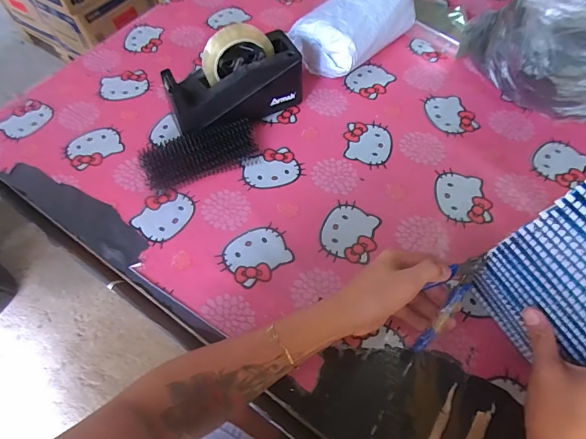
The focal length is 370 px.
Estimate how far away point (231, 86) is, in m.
0.509
